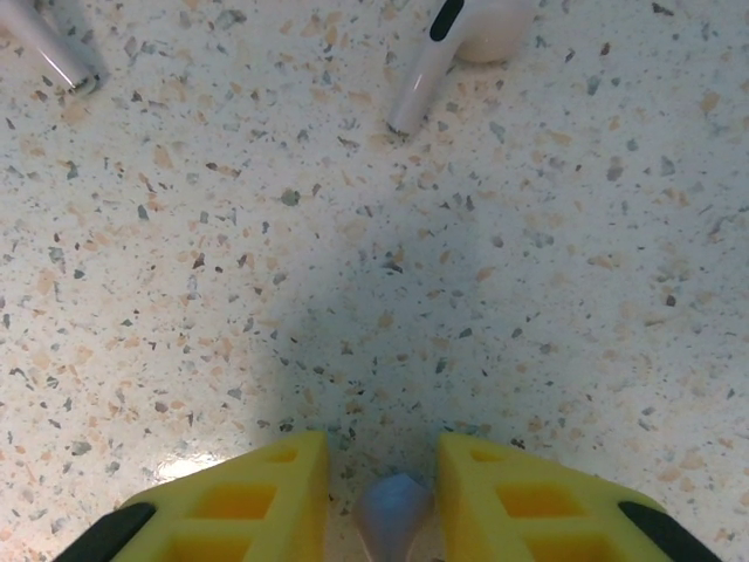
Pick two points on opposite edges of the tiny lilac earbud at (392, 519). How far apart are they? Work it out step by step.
Physical span: about 1.3 cm
Opposite edges: (357, 503), (417, 530)
Span in pixels = sqrt((417 - 357)^2 + (530 - 503)^2) = 66 px
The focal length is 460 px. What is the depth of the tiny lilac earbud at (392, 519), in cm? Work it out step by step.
Distance from the camera = focal length * physical span / span in pixels = 460 * 1.3 / 66 = 9.1 cm
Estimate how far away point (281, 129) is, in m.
0.090
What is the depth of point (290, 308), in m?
0.092
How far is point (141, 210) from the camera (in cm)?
9.3
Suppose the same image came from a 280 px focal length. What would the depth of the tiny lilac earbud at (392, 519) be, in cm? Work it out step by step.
Distance from the camera = focal length * physical span / span in pixels = 280 * 1.3 / 66 = 5.5 cm
